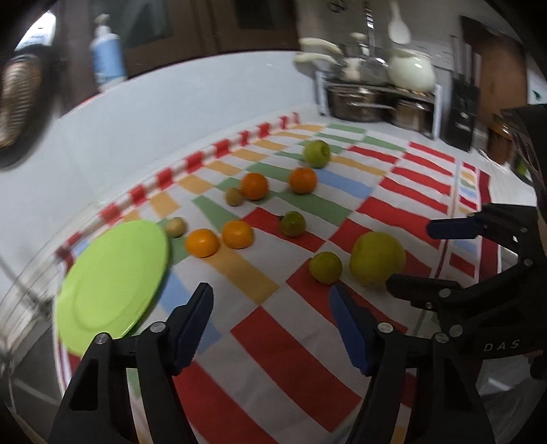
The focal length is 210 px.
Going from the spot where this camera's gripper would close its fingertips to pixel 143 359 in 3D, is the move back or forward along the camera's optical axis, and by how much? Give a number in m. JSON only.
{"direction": "back", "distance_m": 0.078}

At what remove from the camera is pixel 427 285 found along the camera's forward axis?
0.312 feet

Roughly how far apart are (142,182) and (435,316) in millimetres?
491

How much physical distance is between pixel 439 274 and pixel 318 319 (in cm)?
13.6

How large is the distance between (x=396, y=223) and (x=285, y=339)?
0.605 feet

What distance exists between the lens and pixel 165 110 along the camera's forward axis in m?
0.338

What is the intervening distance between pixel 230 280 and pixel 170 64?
501 mm

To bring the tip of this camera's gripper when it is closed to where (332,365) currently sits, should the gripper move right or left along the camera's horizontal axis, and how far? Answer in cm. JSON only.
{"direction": "right", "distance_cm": 4.6}

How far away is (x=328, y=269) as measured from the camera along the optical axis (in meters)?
0.173

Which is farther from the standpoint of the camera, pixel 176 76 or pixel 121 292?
pixel 176 76

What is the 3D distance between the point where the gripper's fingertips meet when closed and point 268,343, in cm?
5.8

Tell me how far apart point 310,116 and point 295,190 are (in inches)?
18.75

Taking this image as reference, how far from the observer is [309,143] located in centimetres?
32.8

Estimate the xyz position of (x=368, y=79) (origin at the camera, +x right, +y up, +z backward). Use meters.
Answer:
(0.289, 0.458, -0.453)

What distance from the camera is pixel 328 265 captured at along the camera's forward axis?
17.4 cm

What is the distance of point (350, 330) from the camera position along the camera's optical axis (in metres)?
0.081

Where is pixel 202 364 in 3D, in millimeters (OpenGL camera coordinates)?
(-56, -109, -141)

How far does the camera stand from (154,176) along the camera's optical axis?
365 millimetres

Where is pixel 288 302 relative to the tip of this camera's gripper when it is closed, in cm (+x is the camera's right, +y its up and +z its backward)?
(1.6, -2.7, -4.5)

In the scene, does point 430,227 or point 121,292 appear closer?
point 430,227

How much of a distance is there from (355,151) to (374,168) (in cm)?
7.9

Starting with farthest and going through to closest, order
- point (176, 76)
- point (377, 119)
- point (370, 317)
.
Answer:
point (377, 119) > point (176, 76) > point (370, 317)

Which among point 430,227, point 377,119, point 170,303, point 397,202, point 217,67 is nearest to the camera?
point 430,227

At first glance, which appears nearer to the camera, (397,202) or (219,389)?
(219,389)

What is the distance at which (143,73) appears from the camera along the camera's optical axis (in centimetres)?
30.1

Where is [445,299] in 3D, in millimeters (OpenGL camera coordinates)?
(91, -35, -78)

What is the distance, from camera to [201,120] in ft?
1.331
